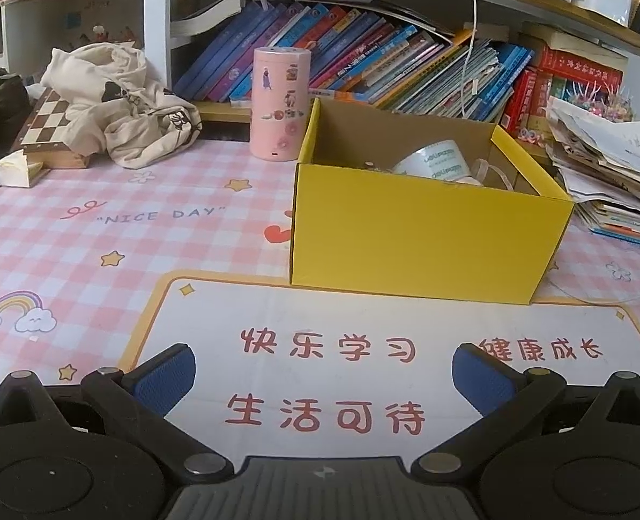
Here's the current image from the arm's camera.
**closer to camera: the spot at 491,253 or the spot at 529,108? Answer in a sentence.**
The spot at 491,253 is closer to the camera.

**Compute the norm of the vector from the spot at 282,112 to the spot at 361,201. Tell me briefly.**
Around 29.3cm.

**what's the gap in depth from the spot at 76,285 to the spot at 244,177
Answer in a sentence.**
I'd say 19.7cm.

**Guess how far the spot at 514,126 is from the lens. Answer in a sentence.**
That's 67.4cm.

